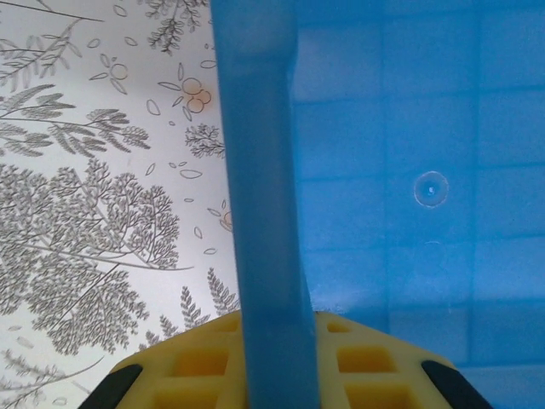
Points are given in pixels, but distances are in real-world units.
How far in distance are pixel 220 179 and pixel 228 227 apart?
26mm

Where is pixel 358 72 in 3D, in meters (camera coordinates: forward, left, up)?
(0.142, -0.036, 0.057)

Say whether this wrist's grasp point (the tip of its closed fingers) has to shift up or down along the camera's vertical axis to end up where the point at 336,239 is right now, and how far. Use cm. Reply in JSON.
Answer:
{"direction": "up", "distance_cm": 1.8}

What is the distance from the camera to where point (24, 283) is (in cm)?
17.6

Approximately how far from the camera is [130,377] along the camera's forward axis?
0.059m

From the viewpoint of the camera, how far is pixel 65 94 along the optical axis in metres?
0.167

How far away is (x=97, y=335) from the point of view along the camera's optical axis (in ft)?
0.601

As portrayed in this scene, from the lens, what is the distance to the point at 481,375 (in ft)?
0.537

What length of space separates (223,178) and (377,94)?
0.287ft

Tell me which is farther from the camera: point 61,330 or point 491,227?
point 61,330

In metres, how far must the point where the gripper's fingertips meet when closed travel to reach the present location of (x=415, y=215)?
0.092

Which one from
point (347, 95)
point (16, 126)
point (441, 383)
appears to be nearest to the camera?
point (441, 383)

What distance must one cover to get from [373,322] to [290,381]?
0.393 ft

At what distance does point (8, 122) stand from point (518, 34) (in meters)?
0.242

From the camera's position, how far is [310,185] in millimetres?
151

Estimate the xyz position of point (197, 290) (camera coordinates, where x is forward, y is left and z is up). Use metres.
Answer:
(0.185, 0.043, -0.048)

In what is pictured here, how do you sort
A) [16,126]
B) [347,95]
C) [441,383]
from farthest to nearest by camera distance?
[16,126], [347,95], [441,383]

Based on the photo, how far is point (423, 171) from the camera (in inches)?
5.91

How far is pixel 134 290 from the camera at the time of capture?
0.182 meters

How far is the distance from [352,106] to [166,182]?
0.102 meters

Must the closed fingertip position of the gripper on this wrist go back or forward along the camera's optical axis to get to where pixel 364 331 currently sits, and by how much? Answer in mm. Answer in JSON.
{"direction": "back", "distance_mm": 18}

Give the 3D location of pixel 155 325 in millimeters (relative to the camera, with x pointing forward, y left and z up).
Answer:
(185, 67, -67)

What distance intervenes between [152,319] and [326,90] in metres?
0.151

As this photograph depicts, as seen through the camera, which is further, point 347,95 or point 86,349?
point 86,349

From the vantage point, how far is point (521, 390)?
15.7cm

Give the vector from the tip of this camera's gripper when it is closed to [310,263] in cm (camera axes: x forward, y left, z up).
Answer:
(6.4, -1.5, 0.7)
